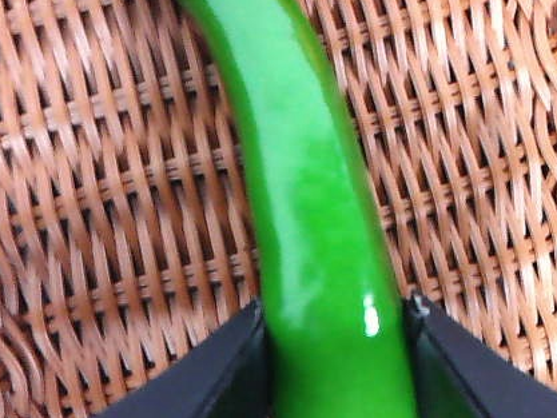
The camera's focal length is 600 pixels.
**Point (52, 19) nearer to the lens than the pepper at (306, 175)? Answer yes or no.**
no

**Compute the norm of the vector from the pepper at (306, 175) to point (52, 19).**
around 0.082 meters

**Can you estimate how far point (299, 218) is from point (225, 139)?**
around 0.046 meters

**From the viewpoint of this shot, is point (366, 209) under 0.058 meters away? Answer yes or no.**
no

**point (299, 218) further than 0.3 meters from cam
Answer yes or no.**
no

